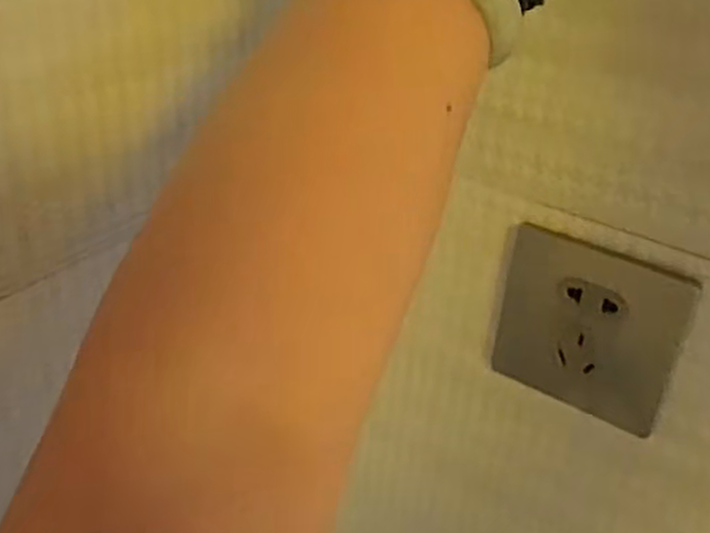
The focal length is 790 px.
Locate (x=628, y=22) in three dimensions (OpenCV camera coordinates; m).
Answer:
(0.111, -0.099, 0.324)

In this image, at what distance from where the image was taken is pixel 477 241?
1.356 feet

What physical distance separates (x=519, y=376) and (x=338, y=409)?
0.780 feet

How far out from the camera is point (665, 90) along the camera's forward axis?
327mm

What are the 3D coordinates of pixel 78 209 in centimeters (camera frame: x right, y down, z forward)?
(-10.8, -2.2, 30.3)

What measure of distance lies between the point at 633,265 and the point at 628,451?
0.101 m

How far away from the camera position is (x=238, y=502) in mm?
184

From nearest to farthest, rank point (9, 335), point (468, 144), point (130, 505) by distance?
point (130, 505) → point (9, 335) → point (468, 144)

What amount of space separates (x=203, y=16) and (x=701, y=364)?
0.268m

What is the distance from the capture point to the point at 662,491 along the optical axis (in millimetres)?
406

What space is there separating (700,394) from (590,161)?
0.119 metres

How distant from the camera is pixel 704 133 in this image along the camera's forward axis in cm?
32.6

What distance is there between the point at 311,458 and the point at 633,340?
0.751ft

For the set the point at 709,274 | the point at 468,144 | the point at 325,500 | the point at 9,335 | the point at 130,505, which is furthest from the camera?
the point at 468,144

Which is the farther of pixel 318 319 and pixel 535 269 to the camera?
pixel 535 269

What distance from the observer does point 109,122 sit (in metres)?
0.302

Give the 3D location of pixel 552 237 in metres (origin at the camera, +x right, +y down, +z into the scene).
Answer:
(0.095, -0.014, 0.386)

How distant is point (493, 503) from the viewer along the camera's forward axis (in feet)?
1.591

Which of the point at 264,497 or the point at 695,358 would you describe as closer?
the point at 264,497

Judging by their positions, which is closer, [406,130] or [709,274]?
[406,130]

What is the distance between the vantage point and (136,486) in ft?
0.581

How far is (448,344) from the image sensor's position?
45.2 cm

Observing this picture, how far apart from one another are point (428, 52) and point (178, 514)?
0.137m
